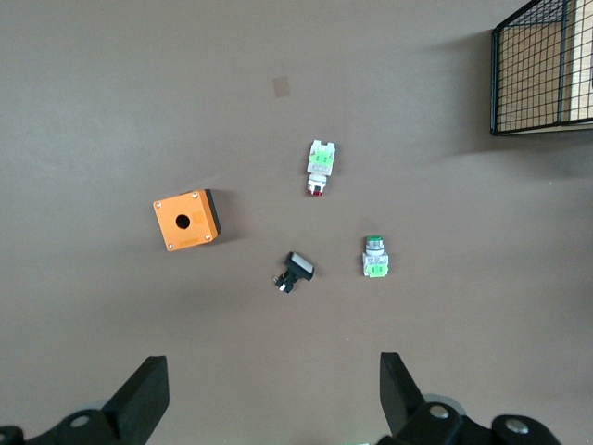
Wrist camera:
<question>gap between jaw tips and the orange box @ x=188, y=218? Reply in plain English.</question>
<answer>Distance from the fingertips to the orange box: 40.3 cm.</answer>
